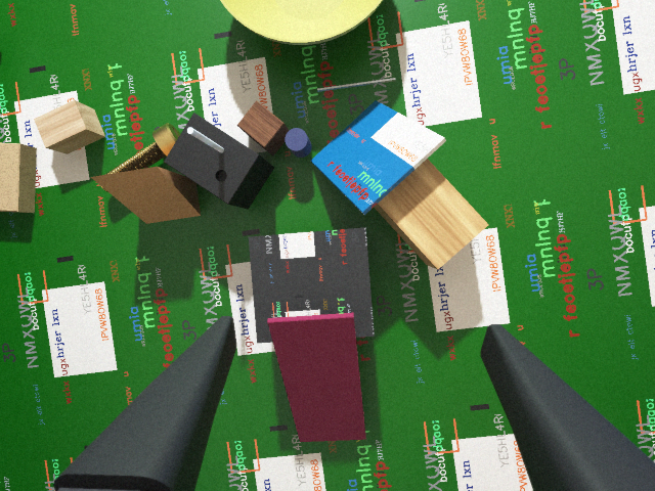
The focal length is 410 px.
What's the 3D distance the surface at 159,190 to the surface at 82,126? 10 cm
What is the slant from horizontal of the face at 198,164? 0°
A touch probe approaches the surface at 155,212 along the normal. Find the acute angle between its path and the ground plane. 25°
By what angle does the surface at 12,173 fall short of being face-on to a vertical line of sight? 1°
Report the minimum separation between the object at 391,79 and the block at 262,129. 4 cm
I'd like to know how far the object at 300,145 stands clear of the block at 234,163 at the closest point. 2 cm
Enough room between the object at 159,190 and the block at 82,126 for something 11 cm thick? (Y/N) N
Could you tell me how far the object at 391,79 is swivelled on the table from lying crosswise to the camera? 6°
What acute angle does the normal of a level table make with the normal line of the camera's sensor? 5°
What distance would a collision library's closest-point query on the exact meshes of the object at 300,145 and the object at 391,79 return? 4 cm
